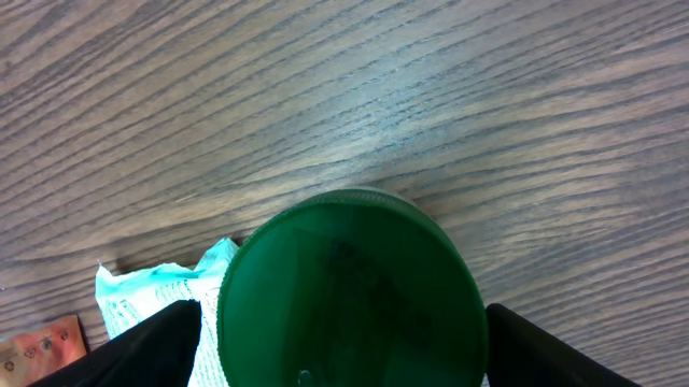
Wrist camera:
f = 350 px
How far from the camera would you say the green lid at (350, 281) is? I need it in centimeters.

8.1 cm

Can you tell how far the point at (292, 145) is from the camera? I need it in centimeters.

16.7 cm

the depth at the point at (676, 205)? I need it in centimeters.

14.5 cm

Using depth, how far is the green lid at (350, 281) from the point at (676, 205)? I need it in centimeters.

15.3 cm

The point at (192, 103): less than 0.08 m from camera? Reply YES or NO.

NO

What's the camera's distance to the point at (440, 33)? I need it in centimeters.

15.5 cm

